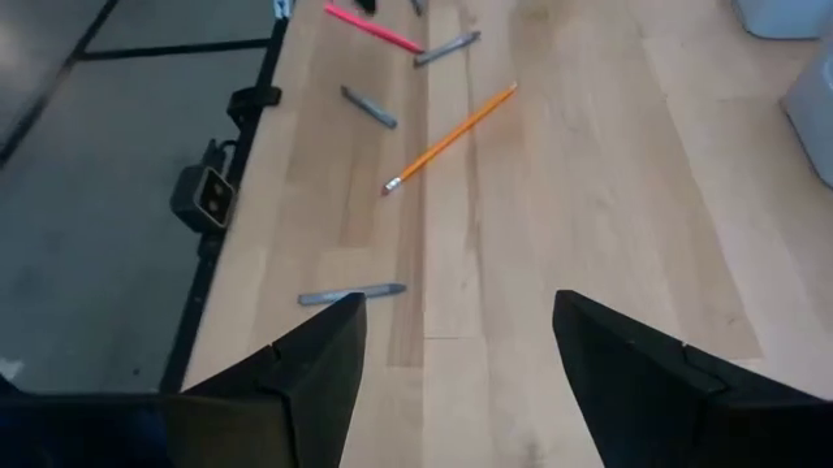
If this picture were rotated 180 degrees, would the grey crayon at [366, 104] end up to the left or right of the orange pencil at [496, 102]?
=> right
Turn the photo upside down with a half-turn. Is the grey crayon at [366, 104] then to the right or left of the orange pencil at [496, 102]?
=> right
Reading the photo as a north-up map, which of the grey stick at [380, 290] or the orange pencil at [496, 102] would you reach first when walking in from its southern edge?
=> the grey stick
Camera's-eye view: which sideways move, right or left, would risk hitting the grey stick at [380, 290]?
=> left
